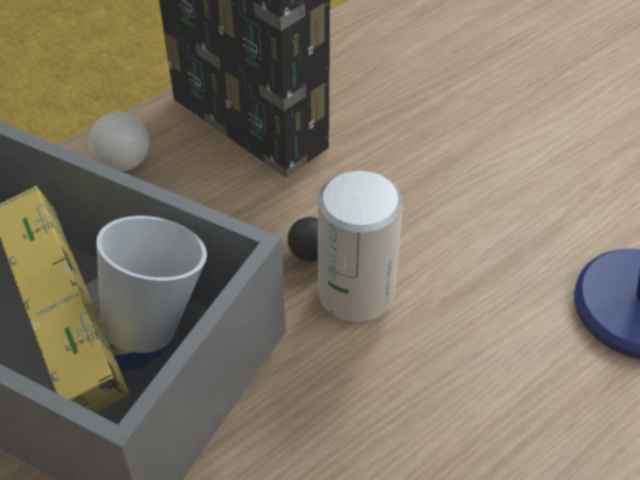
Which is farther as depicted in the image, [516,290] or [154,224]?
[516,290]

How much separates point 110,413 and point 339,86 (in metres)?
0.443

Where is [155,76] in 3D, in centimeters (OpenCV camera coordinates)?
(-35.2, -35.0, 205.3)

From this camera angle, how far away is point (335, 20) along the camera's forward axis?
1.100 metres

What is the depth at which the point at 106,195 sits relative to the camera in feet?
2.558

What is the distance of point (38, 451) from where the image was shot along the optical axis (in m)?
0.695

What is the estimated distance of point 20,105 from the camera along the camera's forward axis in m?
1.991

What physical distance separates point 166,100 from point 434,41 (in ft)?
1.004

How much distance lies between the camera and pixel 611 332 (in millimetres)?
787

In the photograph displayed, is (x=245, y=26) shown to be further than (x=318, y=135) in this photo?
No

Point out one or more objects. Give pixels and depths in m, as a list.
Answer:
- can (358, 245): 0.737 m

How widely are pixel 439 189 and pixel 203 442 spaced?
34.4 cm

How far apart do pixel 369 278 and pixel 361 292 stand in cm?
1.8

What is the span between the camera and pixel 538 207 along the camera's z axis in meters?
0.905

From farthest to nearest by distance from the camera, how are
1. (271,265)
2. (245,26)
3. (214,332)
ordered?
(245,26), (271,265), (214,332)

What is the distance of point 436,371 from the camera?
30.84 inches

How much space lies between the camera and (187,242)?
0.741m

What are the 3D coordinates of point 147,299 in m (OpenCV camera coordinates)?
(-0.124, 0.043, 0.692)
